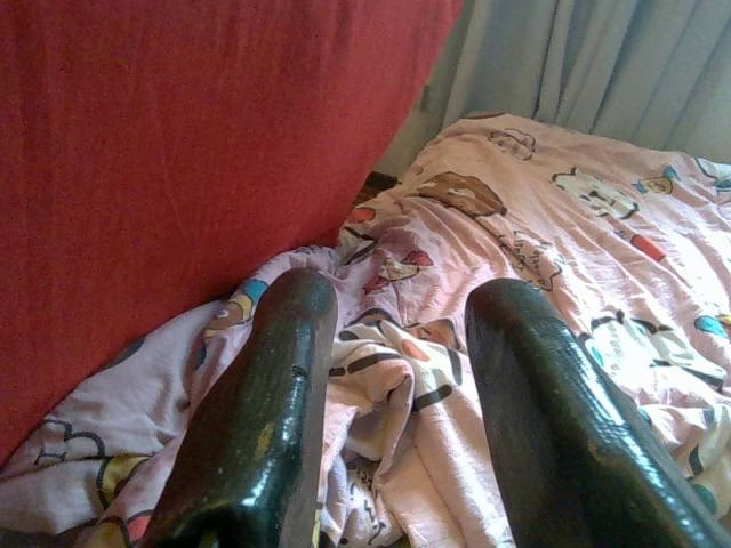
Query: If I'm looking through this camera, how far away is pixel (671, 33)?
A) 108.1 cm
B) 236.3 cm
C) 49.4 cm
Result: A) 108.1 cm
Query: Pixel (717, 343) closer than pixel (336, 46)?
A) No
B) Yes
Result: A) No
Query: How far back from the lens is pixel (523, 128)?
A) 58.5 cm
B) 110.9 cm
C) 30.9 cm
D) 209.9 cm
Result: B) 110.9 cm
